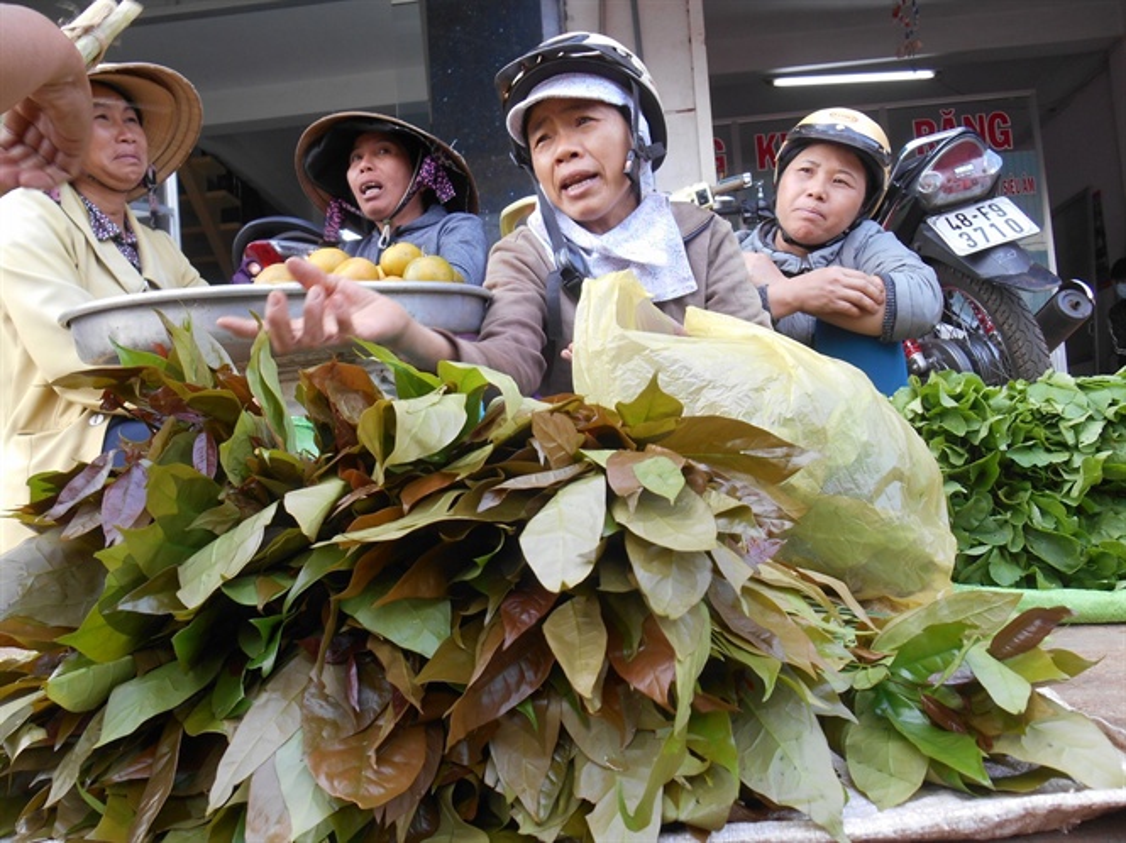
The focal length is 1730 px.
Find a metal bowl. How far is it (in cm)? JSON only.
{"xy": [246, 302], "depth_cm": 211.0}
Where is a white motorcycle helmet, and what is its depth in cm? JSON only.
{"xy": [595, 65], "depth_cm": 246.6}
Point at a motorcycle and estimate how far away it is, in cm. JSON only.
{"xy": [925, 222], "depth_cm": 398.6}
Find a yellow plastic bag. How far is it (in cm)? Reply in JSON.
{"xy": [801, 408], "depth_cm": 198.3}
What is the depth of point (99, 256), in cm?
292.8
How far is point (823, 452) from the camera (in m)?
1.99
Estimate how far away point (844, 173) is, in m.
3.12
